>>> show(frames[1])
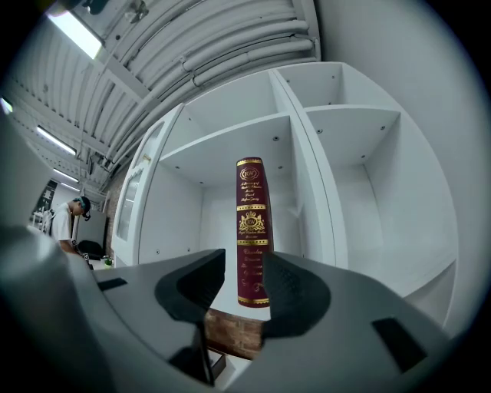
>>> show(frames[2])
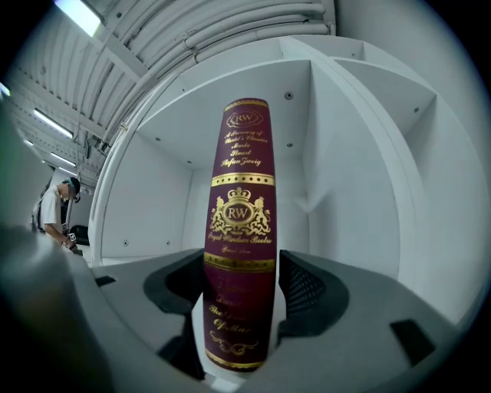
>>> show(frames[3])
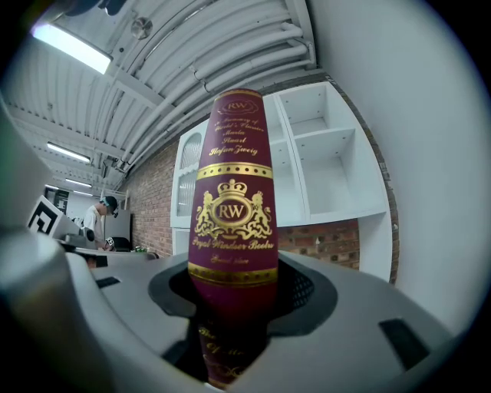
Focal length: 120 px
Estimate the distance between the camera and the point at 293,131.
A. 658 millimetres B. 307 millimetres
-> A
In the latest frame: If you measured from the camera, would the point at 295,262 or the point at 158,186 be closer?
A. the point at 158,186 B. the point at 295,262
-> B
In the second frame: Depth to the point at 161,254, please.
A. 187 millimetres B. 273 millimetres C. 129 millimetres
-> B
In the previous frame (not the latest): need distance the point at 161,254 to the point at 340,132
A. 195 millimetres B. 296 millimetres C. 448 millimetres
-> C
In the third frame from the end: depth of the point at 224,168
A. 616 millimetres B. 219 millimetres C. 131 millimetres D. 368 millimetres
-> D
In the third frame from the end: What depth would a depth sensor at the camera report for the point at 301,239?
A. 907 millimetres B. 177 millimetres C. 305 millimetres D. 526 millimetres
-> C
